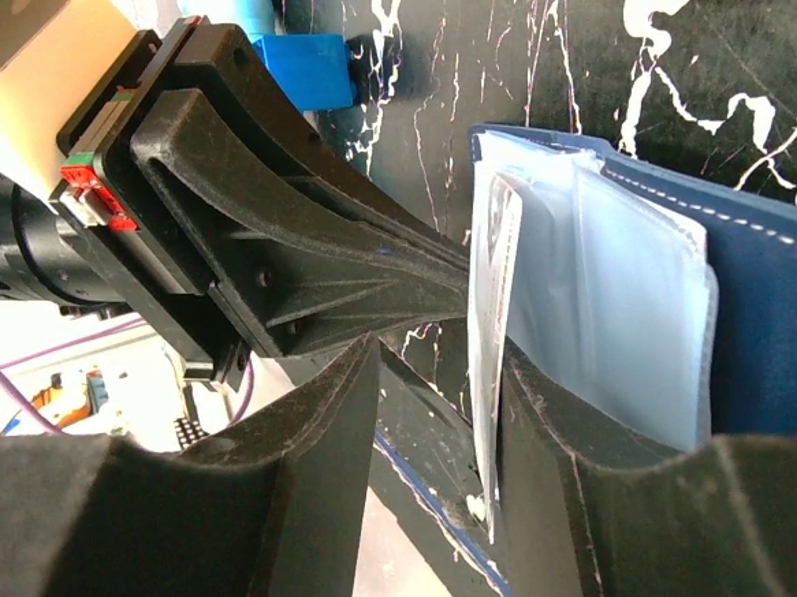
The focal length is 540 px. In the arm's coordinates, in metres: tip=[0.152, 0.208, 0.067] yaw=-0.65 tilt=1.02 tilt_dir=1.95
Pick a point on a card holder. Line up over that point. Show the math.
Card holder: pixel (794, 343)
Where the gripper would land: (569, 295)
Gap right in the image ≈ 0.073 m
Gap up in the image ≈ 0.023 m (measured in the arm's xy plane; from this camera angle, the point appears below the landing spot)
Image right, in the arm's axes = (cos(yaw), sin(yaw)) = (cos(-0.65), sin(-0.65)) = (0.796, -0.605)
Image up, in the arm's axes = (-sin(yaw), cos(yaw)) = (0.605, 0.796)
Move = gap right × image right + gap up × image up = 0.073 × (0.796, -0.605) + 0.023 × (0.605, 0.796) = (0.072, -0.026) m
New position = tip + move = (0.152, 0.208) + (0.072, -0.026) = (0.224, 0.182) m
Length of the move = √(0.072² + (-0.026)²) = 0.077 m
Lined up to begin with (within 0.02 m)? 0.077 ≥ 0.02, so no
